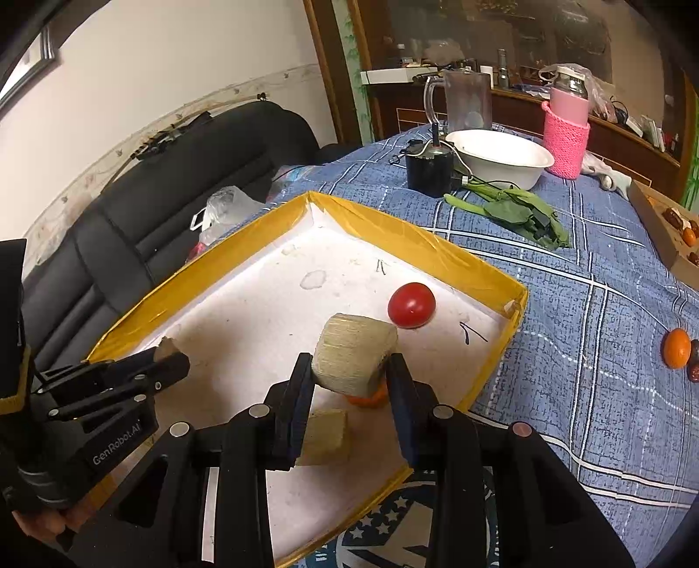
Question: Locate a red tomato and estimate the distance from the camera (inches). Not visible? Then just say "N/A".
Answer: (411, 303), 6.6 inches

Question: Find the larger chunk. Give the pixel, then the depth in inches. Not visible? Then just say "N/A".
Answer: (353, 355), 4.1 inches

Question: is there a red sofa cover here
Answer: no

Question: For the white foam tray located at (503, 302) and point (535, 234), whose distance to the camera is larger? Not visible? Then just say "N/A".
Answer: point (535, 234)

